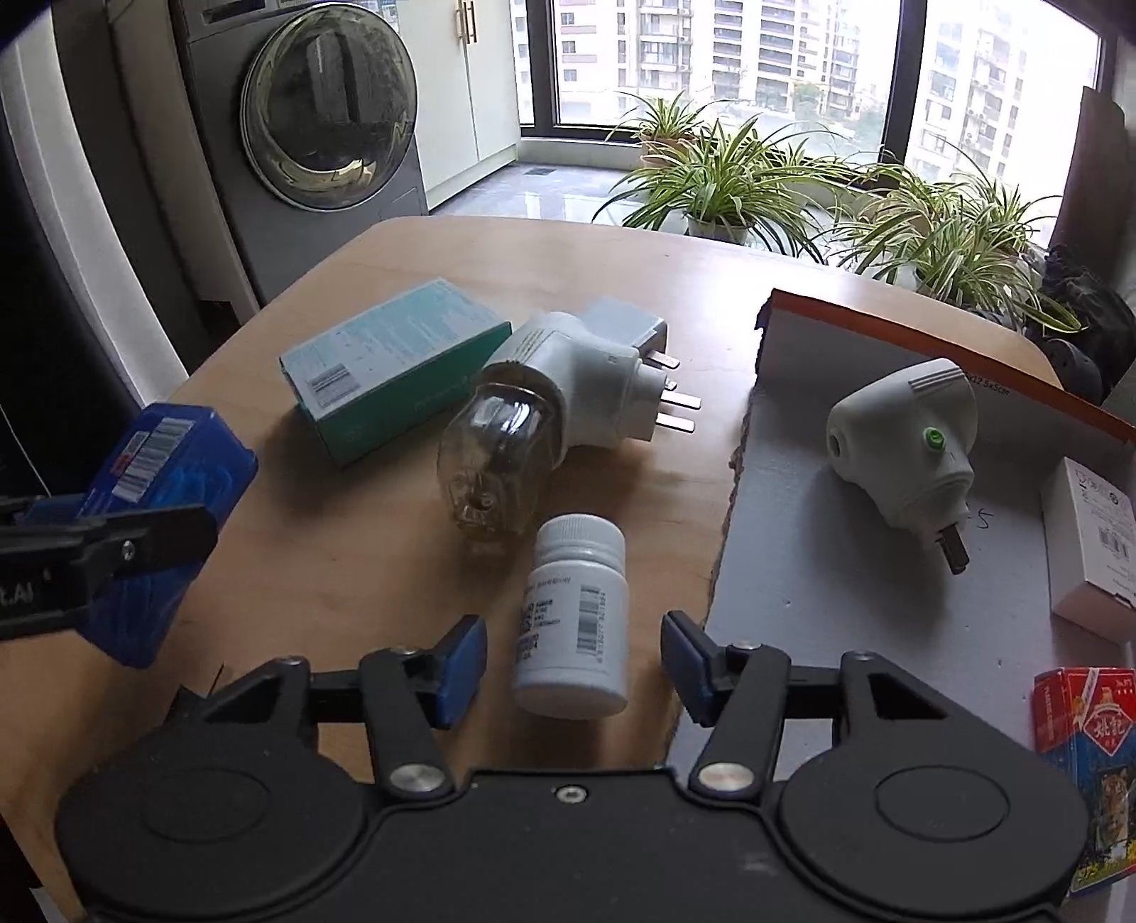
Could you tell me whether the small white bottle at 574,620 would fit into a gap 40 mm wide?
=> Yes.
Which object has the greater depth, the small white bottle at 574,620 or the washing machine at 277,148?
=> The washing machine.
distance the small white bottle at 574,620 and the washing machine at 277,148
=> 1076 mm.
